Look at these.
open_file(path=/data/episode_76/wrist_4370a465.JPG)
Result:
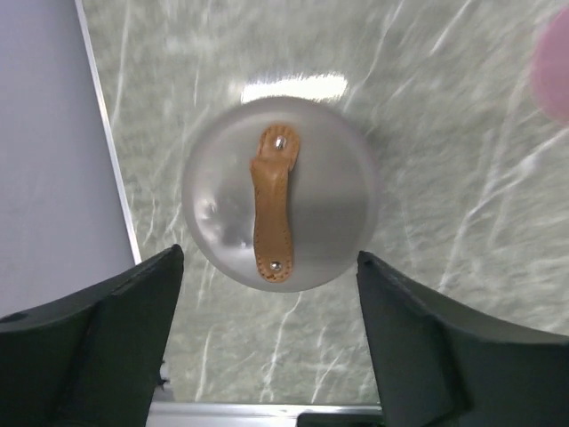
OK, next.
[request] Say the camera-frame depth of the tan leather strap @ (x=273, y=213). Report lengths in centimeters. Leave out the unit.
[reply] 17.2
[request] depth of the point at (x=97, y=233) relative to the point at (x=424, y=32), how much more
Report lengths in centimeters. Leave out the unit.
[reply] 7.5
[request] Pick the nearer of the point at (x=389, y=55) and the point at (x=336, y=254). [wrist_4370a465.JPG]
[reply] point at (x=336, y=254)
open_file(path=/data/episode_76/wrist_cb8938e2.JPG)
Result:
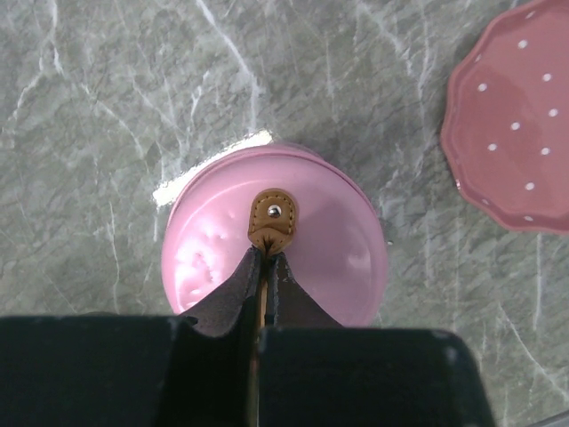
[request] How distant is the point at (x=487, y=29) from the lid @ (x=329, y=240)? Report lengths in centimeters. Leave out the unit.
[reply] 24.4
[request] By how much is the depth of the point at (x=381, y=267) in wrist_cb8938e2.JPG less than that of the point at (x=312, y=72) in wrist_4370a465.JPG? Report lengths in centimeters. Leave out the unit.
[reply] 15.6
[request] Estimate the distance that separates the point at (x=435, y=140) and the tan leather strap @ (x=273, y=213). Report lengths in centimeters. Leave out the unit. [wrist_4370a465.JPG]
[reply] 21.2
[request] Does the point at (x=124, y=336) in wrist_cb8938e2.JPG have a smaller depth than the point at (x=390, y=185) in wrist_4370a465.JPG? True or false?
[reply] true
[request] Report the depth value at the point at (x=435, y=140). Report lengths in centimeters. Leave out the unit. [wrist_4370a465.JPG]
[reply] 31.3
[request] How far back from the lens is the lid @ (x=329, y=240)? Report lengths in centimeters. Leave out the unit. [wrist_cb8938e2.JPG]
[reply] 15.1
